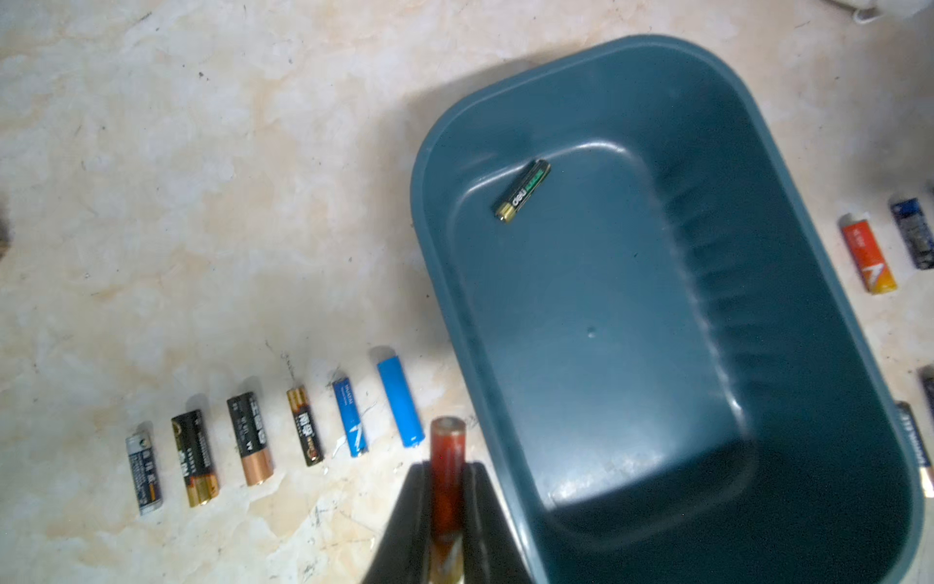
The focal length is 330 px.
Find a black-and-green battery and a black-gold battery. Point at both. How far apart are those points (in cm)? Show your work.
Black-and-green battery: pixel (533, 177), depth ≈ 20.1 cm
Black-gold battery: pixel (199, 475), depth ≈ 18.5 cm
Gap in the image plane ≈ 25.3 cm
Depth gap = 20.1 - 18.5 = 1.6 cm
Total distance = √(gap in the image plane² + depth gap²) = √(25.3² + 1.6²) = 25.4 cm
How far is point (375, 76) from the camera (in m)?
0.222
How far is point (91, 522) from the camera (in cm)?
19.3
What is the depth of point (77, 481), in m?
0.196
